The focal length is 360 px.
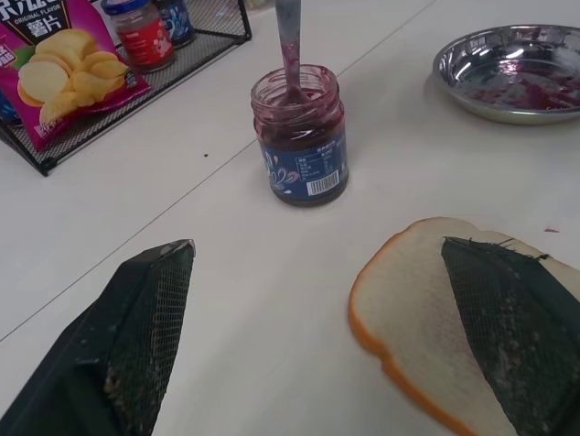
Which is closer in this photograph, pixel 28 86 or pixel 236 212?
pixel 236 212

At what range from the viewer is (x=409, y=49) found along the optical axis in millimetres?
391

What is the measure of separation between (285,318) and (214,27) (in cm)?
47.4

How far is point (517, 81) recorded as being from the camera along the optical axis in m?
0.304

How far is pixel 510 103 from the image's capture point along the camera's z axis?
0.945ft

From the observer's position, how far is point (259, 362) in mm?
194

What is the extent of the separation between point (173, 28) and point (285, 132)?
1.203 ft

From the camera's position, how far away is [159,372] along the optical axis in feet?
0.246

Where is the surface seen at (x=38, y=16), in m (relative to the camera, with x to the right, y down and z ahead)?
(-0.221, -0.178, 0.316)

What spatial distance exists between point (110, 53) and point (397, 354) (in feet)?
1.266

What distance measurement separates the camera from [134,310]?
65 millimetres

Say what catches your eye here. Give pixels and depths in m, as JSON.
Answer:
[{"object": "metal dish", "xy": [513, 71], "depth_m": 0.313}]

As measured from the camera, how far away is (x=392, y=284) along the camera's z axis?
0.193 metres

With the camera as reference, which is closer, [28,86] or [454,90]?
[454,90]

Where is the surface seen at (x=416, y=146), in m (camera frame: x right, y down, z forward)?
(0.099, -0.057, 0.286)

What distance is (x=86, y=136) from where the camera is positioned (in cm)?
37.7

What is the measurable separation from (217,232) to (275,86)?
10.9 cm

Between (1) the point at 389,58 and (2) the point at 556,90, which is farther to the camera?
(1) the point at 389,58
